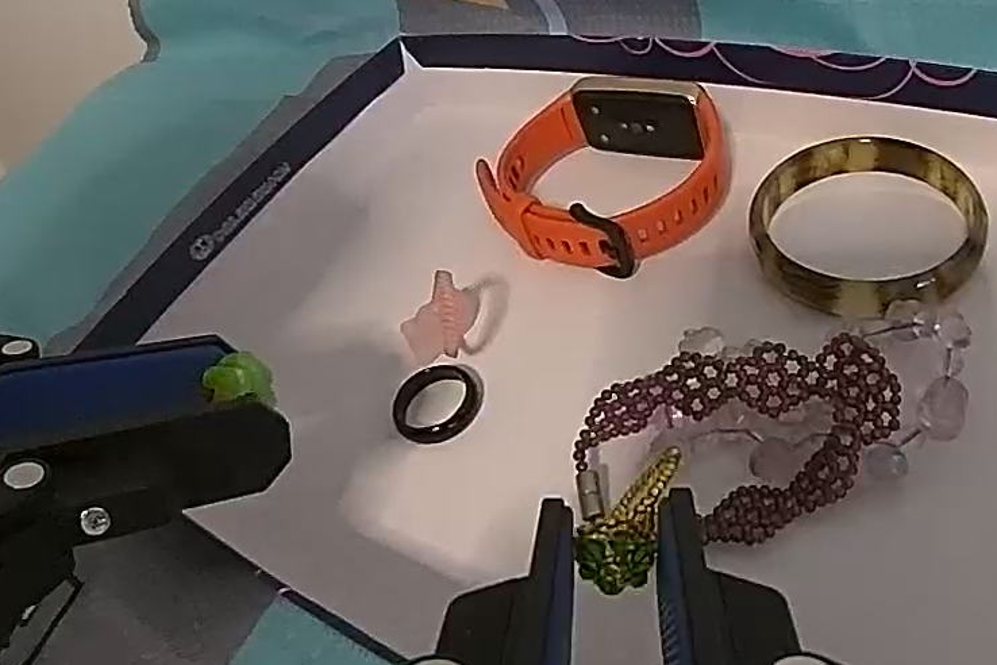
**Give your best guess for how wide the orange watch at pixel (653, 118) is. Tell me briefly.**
Approximately 67 millimetres.

